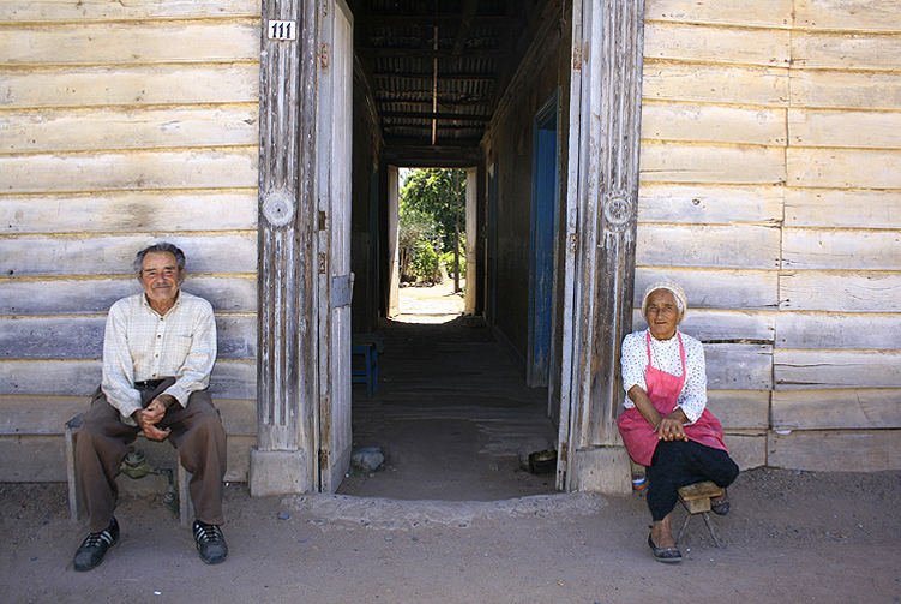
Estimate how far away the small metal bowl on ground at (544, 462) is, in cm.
432.4
